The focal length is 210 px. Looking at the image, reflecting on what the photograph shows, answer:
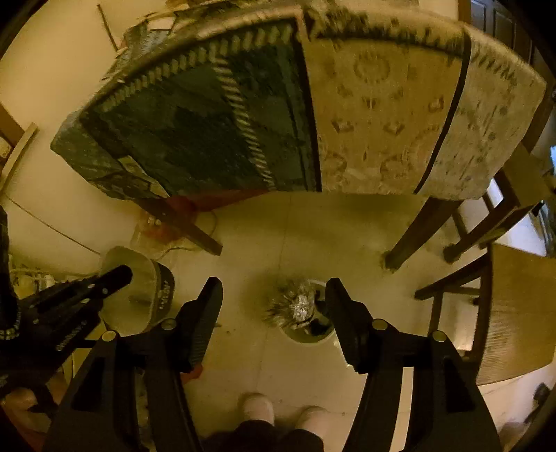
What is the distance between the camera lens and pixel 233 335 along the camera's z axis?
2.320ft

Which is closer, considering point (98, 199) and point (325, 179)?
point (325, 179)

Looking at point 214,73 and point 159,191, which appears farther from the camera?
point 159,191

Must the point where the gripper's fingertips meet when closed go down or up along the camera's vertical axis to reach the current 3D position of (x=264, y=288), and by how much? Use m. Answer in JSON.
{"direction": "down", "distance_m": 0.176}

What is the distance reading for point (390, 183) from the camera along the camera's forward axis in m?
0.23

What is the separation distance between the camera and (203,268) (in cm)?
84.8

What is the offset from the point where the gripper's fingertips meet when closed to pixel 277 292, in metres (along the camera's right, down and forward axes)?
(0.018, 0.188, 0.608)

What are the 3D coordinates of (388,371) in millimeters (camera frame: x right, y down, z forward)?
(38, 46, 50)

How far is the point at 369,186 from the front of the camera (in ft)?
0.81

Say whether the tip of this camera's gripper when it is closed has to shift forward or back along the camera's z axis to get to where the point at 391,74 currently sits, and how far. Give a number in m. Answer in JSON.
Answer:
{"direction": "back", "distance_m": 0.021}

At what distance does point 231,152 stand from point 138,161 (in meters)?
0.16

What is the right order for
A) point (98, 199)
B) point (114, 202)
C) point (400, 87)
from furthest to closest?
point (114, 202)
point (98, 199)
point (400, 87)

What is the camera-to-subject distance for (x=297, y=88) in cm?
14.5

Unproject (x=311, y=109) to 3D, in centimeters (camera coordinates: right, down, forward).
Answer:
(3.4, -10.4, 16.2)

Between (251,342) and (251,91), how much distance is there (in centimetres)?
74.3

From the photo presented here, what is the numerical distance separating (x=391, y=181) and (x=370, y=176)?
29mm

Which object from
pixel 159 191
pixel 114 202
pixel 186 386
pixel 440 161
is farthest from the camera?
pixel 114 202

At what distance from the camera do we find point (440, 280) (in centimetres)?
43.2

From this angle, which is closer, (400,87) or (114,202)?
(400,87)

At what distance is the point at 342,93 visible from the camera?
140 mm

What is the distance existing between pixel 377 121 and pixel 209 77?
150mm

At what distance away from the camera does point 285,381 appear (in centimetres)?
59.8

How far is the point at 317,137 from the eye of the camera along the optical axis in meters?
0.19

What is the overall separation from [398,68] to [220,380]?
91.7cm

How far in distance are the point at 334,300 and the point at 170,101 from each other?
0.715 feet

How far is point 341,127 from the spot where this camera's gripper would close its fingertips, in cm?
15.2

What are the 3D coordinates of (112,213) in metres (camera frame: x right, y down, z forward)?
(-0.765, -0.077, 0.814)
